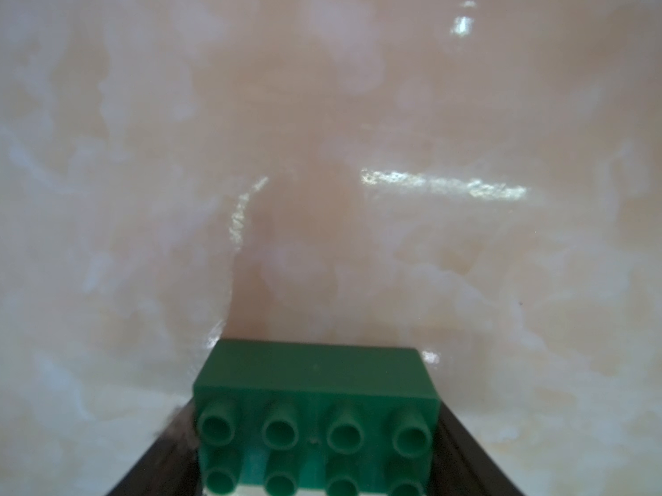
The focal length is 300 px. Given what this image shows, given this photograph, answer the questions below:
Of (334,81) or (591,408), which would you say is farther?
(591,408)

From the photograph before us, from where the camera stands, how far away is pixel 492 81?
80 mm

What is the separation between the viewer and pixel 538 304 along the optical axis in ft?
0.314

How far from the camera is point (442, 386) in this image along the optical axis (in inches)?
4.01

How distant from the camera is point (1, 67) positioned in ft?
0.242

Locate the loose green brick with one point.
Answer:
(315, 419)

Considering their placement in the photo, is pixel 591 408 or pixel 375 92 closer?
pixel 375 92

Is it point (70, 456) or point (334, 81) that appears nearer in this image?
point (334, 81)

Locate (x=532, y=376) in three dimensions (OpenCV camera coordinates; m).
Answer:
(0.064, 0.038, 0.102)

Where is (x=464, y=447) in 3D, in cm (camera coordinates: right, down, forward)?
(2.8, 4.0, 6.7)

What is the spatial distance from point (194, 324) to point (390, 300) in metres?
0.063

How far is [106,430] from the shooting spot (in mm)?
103

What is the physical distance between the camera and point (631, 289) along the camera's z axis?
95 millimetres

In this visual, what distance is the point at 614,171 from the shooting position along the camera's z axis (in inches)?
3.41

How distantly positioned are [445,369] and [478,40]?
8.8 cm

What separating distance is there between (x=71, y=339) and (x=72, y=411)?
2.7cm

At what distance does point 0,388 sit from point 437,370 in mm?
152

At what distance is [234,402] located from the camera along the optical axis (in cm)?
7.1
